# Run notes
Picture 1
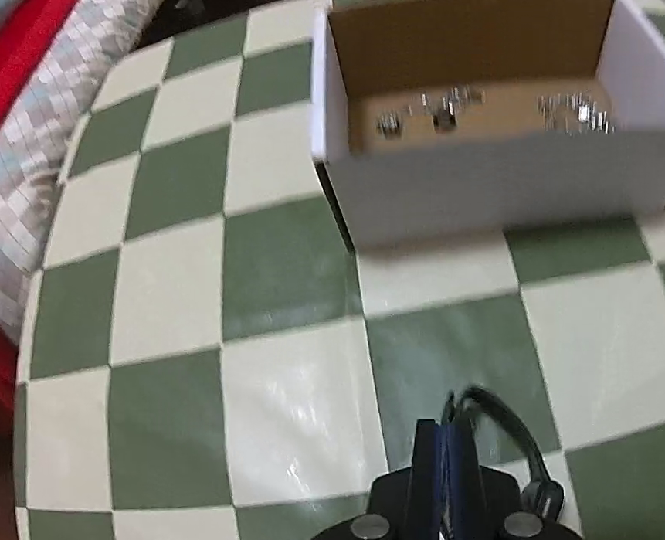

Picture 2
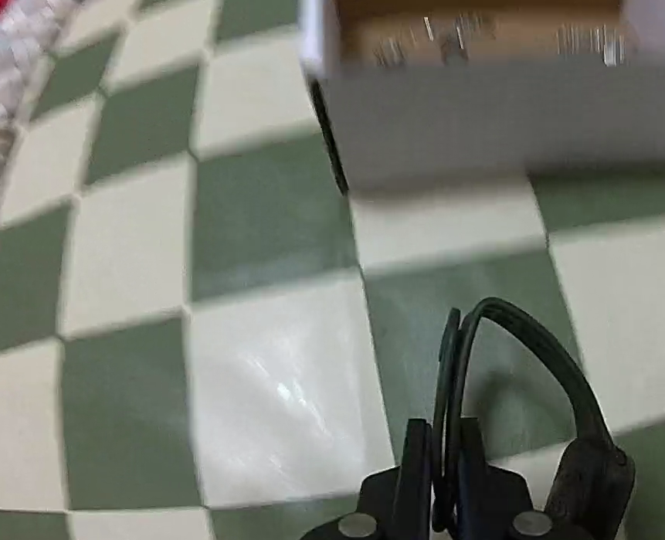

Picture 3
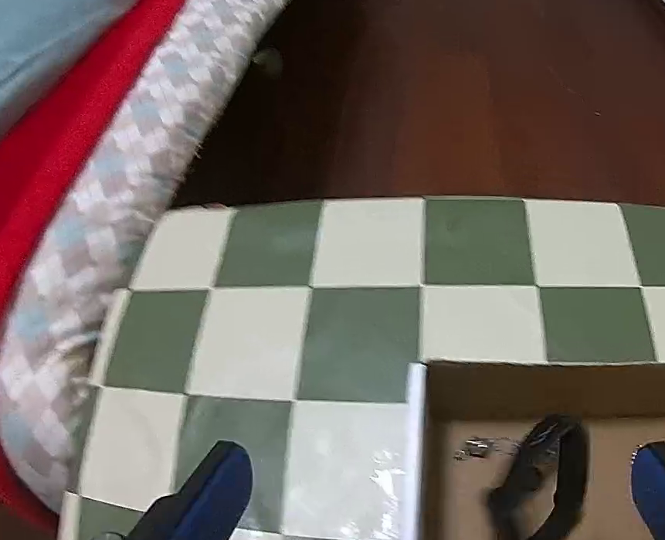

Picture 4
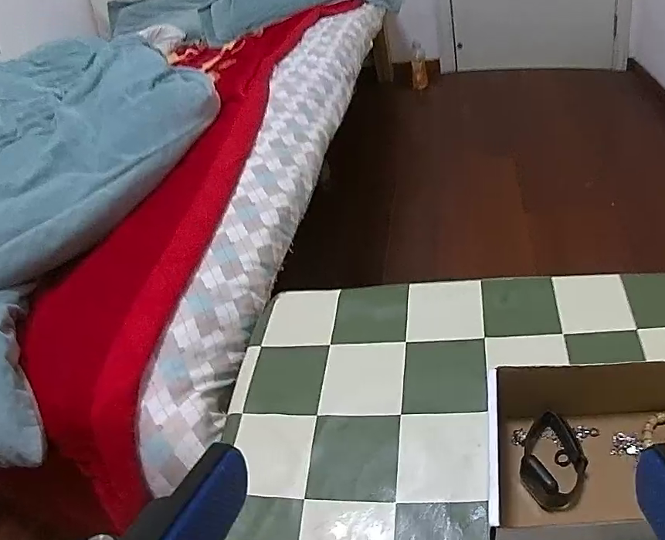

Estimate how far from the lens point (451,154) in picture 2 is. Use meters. 0.183
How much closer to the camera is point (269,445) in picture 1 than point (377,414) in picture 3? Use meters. 0.056
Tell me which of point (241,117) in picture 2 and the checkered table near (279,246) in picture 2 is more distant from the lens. point (241,117) in picture 2
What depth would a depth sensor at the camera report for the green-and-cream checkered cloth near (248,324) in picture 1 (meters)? 0.241
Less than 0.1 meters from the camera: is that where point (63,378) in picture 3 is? nope
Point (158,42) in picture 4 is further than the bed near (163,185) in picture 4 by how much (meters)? 0.976
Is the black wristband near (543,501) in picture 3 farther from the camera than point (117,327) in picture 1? nope
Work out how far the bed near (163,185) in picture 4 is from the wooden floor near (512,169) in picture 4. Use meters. 1.106
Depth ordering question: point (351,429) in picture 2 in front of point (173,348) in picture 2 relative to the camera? yep
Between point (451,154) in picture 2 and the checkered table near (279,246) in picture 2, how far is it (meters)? 0.080
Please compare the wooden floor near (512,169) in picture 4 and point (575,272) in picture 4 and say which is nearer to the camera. point (575,272) in picture 4
